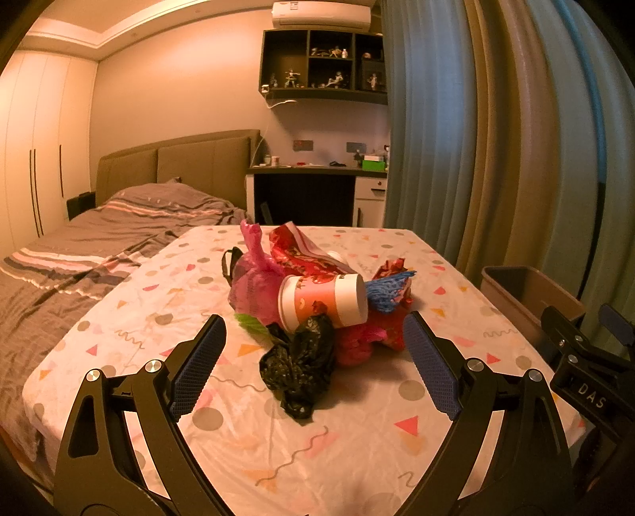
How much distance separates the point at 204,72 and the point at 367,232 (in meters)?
2.089

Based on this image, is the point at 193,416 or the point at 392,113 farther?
the point at 392,113

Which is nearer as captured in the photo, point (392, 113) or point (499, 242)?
point (499, 242)

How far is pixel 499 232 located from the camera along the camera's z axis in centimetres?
53.3

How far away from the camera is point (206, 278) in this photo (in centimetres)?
44.5

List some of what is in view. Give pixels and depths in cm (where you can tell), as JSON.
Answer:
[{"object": "pink bag", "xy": [253, 274], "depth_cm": 26.4}, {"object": "bed", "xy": [99, 237]}, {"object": "crumpled black bag", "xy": [297, 367], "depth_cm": 21.1}, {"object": "paper cup", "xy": [324, 299], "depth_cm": 23.5}, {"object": "blue shredded scrap", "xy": [386, 291], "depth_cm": 26.5}, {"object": "desk", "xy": [314, 190], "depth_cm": 164.9}]

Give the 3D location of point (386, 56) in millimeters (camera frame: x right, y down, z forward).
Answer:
(495, -1365, 1222)

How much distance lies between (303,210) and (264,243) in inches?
45.61

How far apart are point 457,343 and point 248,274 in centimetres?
29.9

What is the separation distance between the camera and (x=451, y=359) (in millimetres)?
72

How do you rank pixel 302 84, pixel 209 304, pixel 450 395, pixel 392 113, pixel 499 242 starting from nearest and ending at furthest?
pixel 450 395 < pixel 209 304 < pixel 499 242 < pixel 392 113 < pixel 302 84

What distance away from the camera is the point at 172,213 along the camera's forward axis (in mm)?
1405

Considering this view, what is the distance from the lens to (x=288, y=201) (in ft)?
5.762

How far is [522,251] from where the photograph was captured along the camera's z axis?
45.7cm

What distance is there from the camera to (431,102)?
0.793 meters

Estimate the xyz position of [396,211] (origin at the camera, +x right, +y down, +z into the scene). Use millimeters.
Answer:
(462, -237, 1318)

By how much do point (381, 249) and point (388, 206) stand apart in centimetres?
91.4

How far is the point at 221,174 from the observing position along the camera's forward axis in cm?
168.2
